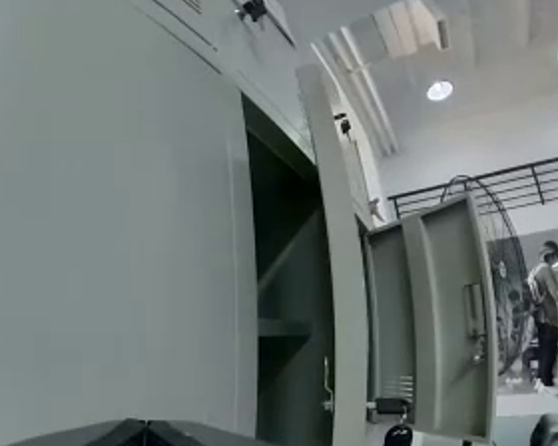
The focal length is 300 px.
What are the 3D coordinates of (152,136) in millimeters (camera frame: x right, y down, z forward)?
(-70, -53, 165)

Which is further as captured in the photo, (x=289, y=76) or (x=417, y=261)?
(x=417, y=261)

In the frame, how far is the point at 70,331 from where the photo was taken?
3.62 inches

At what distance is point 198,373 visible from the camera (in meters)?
0.153

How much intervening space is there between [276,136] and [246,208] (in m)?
0.164

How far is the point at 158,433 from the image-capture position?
0.263 feet

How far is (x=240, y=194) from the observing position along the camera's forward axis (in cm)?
24.1

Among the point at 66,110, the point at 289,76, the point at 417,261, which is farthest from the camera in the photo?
the point at 417,261

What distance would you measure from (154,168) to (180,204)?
1.04 inches

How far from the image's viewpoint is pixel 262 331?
1.084 feet

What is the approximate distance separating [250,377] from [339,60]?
508.0 cm

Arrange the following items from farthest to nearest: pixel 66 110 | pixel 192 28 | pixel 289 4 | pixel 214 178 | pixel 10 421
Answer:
1. pixel 289 4
2. pixel 192 28
3. pixel 214 178
4. pixel 66 110
5. pixel 10 421

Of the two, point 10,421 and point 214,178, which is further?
point 214,178

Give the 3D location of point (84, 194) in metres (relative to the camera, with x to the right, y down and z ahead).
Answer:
(-0.083, -0.016, 0.114)

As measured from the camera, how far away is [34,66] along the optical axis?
104 mm

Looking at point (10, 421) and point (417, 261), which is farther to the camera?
point (417, 261)

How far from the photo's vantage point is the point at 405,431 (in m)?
0.196

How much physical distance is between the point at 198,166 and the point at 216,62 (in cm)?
13.4

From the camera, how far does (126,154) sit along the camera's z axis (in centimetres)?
14.3

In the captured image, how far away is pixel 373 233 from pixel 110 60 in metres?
0.673

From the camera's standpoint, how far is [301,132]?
17.67 inches

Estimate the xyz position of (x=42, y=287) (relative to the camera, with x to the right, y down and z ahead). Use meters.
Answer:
(-0.086, 0.023, 0.086)

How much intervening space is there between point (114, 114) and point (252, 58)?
26.5 centimetres
